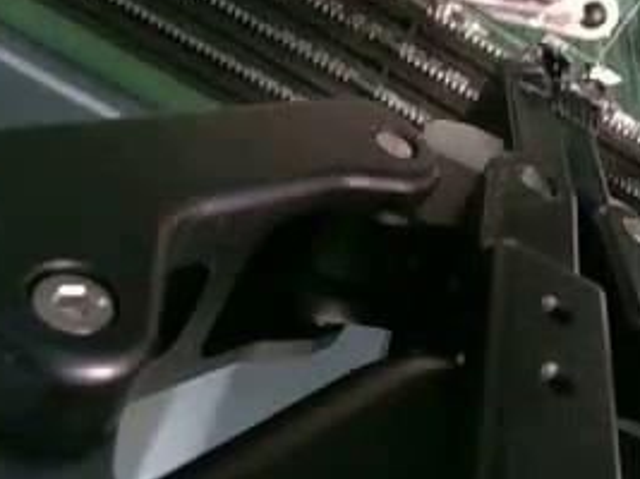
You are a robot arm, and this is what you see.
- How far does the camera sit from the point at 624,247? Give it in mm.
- around 115 mm
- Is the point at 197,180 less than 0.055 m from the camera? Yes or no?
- no
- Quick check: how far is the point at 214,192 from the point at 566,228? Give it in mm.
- around 44 mm
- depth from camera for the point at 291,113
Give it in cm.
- around 10.9 cm
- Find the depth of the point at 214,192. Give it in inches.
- around 3.6 in
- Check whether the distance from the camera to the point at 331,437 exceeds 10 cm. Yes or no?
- no
